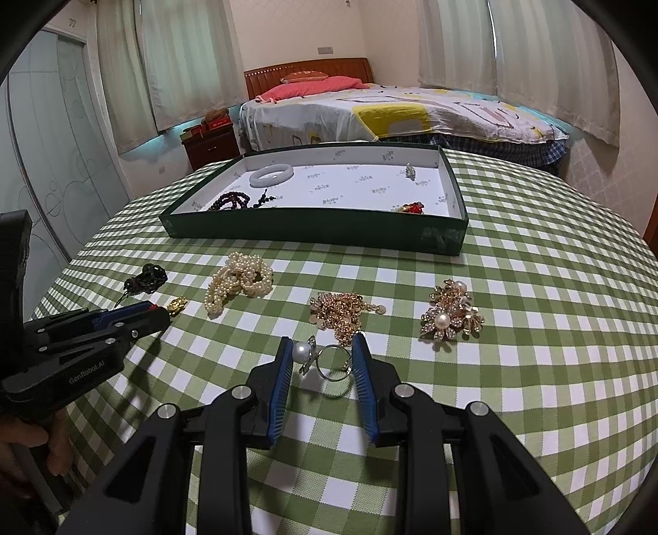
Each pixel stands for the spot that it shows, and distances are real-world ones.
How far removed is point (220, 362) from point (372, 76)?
3098mm

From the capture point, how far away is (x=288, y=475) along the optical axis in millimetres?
94

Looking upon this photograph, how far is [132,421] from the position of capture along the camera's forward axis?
11.6cm

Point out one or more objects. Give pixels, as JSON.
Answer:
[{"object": "silver ring", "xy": [333, 364]}]

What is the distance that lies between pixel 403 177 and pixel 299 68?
2.51 m

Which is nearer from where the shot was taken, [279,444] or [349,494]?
[349,494]

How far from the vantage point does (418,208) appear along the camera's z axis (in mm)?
215

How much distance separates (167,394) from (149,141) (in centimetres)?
261.1

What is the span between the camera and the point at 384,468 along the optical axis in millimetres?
91

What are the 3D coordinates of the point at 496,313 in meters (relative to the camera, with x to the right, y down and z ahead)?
(0.117, 0.021, 0.138)

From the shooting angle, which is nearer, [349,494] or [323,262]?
[349,494]

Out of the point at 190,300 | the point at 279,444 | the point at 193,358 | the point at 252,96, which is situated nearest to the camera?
the point at 279,444

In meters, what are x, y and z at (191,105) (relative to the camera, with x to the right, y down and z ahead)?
(-1.173, -1.611, 1.644)

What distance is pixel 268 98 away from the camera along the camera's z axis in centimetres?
163.1

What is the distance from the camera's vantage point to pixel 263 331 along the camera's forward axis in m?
0.16

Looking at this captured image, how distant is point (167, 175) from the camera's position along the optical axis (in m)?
2.01

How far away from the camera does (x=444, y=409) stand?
0.07 metres

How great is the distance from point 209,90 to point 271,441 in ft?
8.49
